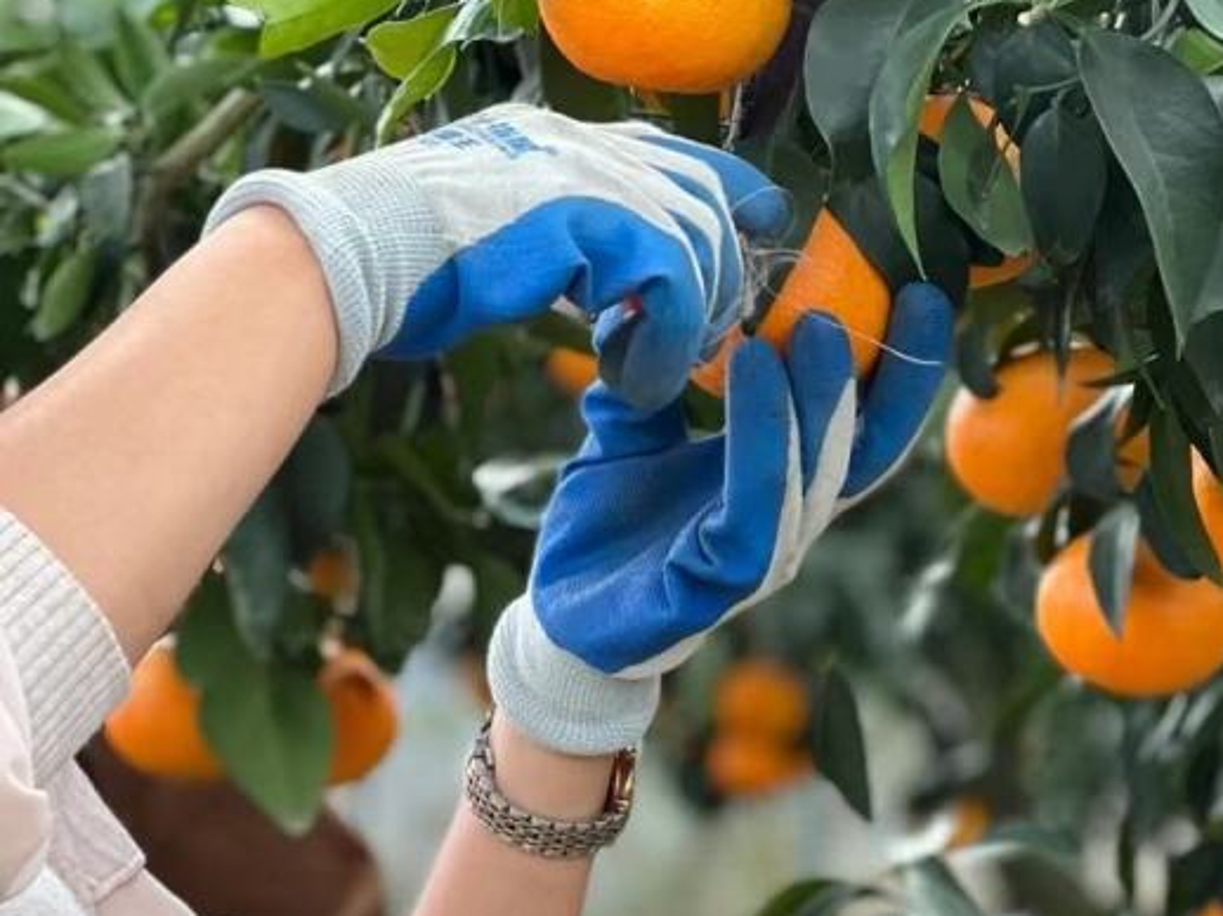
Q1. How far from the camera would you say the wristwatch is (metres)?
A1. 1.65 metres

Q2. What's the distance from my viewpoint to the blue glove seen at 527,237 (metres)?
A2. 1.47 metres

Q3. teleop here, will the wristwatch fit between the pads at 0.02 metres open? (Y/N)
A3. N

